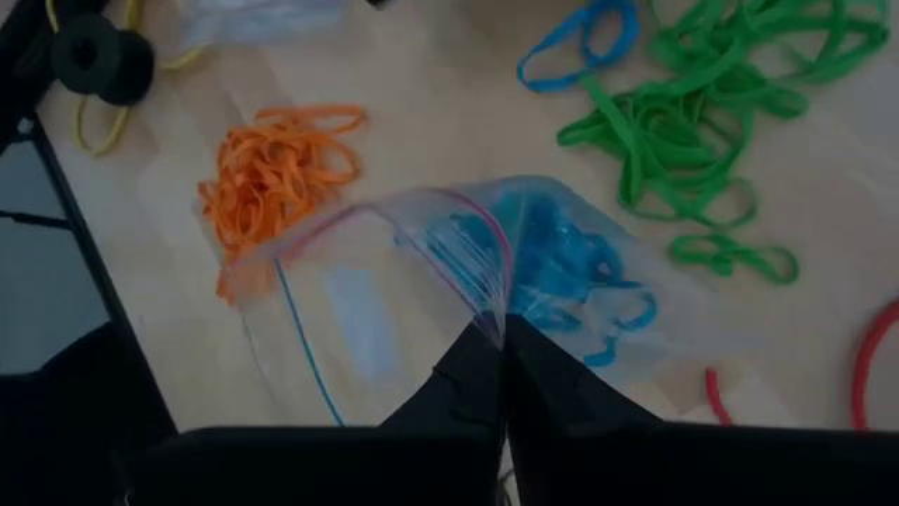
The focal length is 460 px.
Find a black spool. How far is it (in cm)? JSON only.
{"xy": [104, 61], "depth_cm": 36.9}
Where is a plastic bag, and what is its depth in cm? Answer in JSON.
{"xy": [363, 290], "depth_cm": 31.0}
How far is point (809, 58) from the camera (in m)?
0.214
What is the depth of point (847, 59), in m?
0.208
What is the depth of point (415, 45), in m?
0.300
